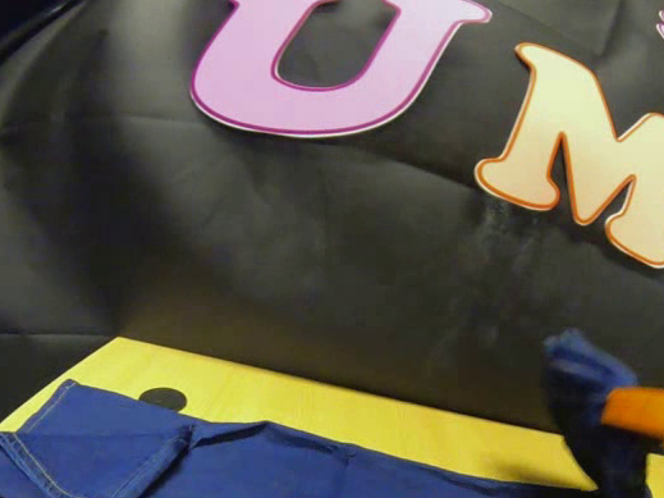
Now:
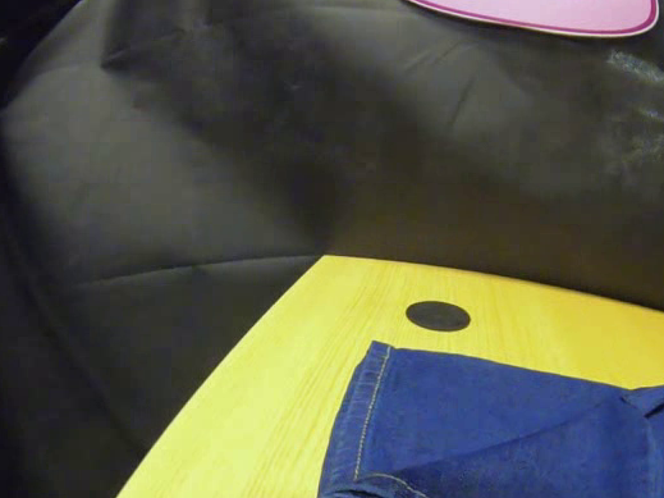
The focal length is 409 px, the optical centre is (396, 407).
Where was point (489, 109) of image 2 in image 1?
[233, 220]
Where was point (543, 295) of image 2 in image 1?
[267, 380]
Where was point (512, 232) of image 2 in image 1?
[245, 326]
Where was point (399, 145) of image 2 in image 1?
[164, 251]
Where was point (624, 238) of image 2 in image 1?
[346, 332]
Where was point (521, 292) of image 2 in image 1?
[247, 377]
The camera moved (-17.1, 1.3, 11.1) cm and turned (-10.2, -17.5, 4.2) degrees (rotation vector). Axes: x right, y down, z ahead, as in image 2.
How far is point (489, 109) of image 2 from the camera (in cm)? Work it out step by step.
Match in image 1: (233, 220)
Lens distortion: too large to triangulate
Estimated depth ~ 27.8 cm
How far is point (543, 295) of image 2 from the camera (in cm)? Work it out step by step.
Match in image 1: (267, 380)
Lens distortion: too large to triangulate
Estimated depth ~ 40.5 cm
